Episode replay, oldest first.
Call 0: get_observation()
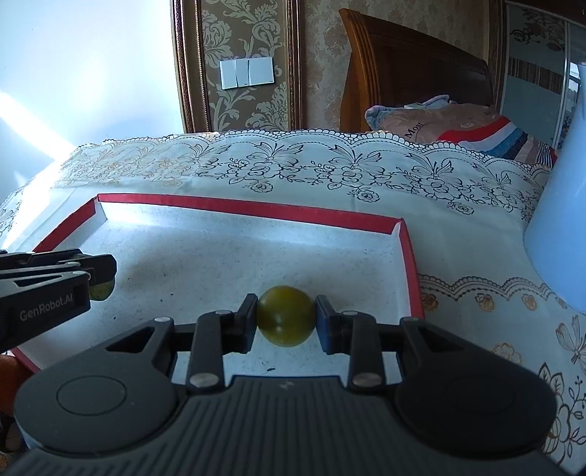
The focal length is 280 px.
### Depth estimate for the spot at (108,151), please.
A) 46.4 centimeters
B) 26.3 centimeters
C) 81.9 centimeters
A)

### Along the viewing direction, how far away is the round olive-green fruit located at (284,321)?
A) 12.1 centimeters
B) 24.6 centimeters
A)

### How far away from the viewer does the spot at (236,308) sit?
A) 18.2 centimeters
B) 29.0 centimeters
A)

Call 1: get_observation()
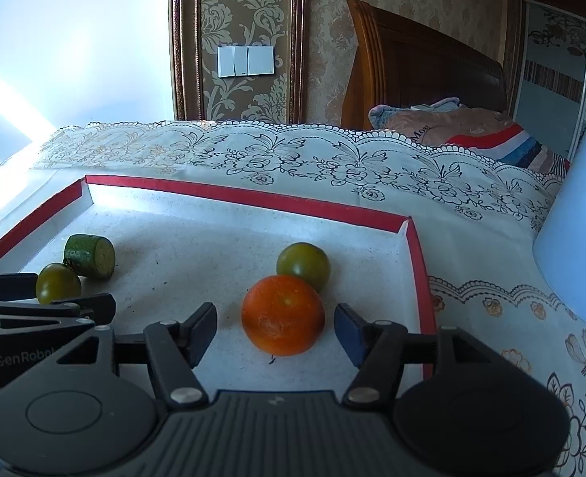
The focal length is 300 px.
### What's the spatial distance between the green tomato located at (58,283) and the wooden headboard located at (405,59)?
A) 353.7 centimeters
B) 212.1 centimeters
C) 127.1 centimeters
C)

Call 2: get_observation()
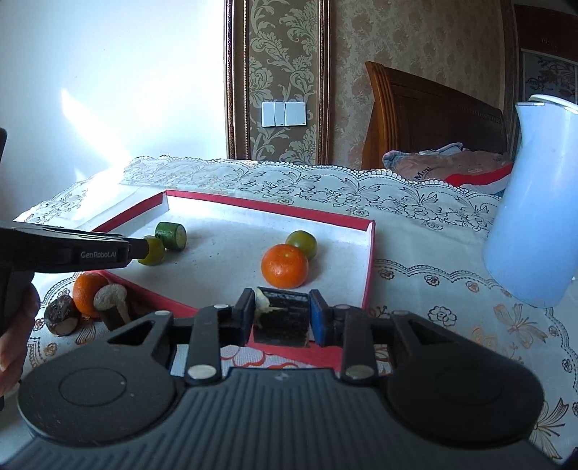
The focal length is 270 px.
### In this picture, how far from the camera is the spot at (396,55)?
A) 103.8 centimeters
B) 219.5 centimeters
A)

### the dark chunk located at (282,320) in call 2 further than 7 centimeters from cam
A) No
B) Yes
B)

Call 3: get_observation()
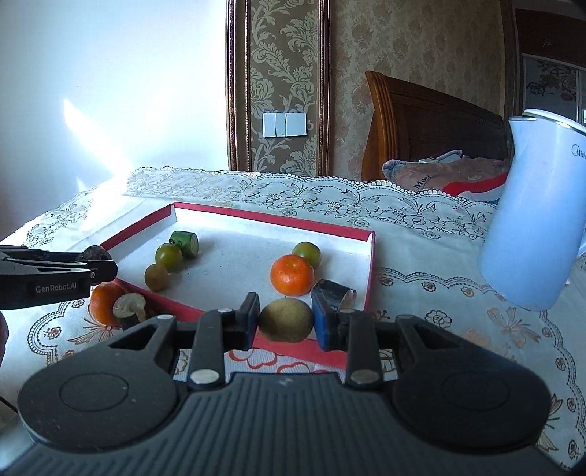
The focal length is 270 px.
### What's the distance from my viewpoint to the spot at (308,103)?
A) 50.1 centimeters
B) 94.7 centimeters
B)

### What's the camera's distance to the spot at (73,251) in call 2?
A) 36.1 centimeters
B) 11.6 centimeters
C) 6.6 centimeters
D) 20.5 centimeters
B)

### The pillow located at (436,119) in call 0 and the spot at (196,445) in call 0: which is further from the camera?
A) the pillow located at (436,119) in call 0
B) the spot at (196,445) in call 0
A)

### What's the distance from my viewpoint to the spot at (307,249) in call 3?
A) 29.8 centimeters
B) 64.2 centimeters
A)

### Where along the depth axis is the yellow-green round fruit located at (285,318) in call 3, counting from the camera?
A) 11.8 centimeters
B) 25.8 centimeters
A)

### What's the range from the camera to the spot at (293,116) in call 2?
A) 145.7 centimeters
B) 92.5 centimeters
B)

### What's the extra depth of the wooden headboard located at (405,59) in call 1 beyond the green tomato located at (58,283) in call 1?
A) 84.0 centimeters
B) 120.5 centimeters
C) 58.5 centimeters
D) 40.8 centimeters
A)

